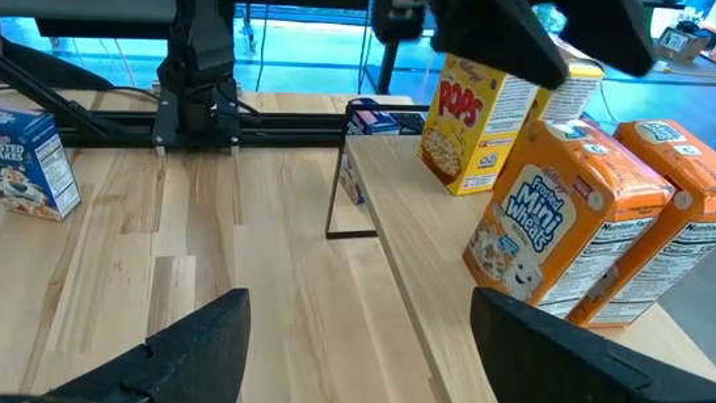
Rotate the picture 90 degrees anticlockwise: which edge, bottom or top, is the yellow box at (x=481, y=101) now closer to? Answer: top
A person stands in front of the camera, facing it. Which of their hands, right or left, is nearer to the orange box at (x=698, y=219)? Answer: left
